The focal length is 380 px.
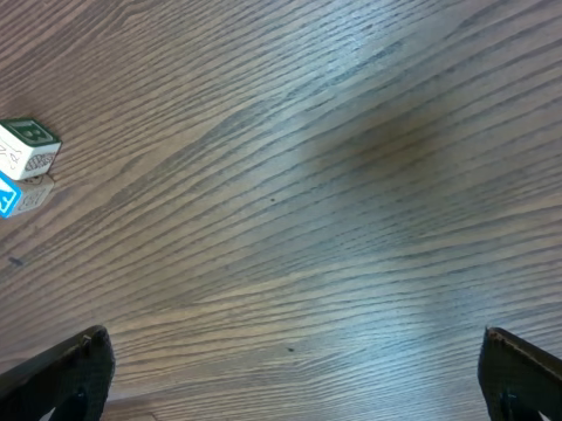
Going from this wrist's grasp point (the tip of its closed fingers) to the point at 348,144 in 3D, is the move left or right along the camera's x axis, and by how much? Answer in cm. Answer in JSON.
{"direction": "right", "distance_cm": 3.9}

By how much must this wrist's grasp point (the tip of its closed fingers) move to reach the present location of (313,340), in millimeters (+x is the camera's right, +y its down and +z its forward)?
(22, 65, 195)

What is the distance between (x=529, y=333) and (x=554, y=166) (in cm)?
11.5

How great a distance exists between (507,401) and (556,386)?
1.9cm

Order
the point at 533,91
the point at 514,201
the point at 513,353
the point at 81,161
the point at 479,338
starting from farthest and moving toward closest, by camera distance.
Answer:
the point at 81,161 > the point at 479,338 > the point at 514,201 > the point at 533,91 > the point at 513,353

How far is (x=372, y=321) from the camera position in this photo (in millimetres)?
273

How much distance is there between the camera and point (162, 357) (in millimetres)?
329

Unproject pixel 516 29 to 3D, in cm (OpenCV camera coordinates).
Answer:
(12.7, -9.8, 19.9)

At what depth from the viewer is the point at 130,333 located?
1.079ft

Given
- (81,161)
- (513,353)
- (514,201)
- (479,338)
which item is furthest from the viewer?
(81,161)

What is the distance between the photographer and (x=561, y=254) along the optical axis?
0.752ft

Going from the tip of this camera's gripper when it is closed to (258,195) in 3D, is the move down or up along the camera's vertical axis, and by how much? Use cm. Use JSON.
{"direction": "up", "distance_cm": 4.5}

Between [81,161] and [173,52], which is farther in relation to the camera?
[81,161]

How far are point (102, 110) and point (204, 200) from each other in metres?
0.095

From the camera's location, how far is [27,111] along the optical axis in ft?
0.928

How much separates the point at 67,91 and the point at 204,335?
0.209 metres

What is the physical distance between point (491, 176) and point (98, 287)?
306mm

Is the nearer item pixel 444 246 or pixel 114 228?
pixel 444 246

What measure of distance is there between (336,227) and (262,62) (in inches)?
4.57

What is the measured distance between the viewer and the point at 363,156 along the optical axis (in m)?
0.238

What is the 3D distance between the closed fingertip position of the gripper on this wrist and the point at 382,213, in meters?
0.168

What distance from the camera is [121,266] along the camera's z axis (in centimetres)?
30.8

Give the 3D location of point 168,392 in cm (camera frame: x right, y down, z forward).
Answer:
(-10.0, 16.2, 34.1)

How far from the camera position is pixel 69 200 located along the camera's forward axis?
299mm

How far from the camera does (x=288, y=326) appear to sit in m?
0.290

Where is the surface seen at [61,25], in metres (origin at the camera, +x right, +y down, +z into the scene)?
(-0.147, -0.124, 0.256)

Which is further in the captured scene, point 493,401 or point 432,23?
point 432,23
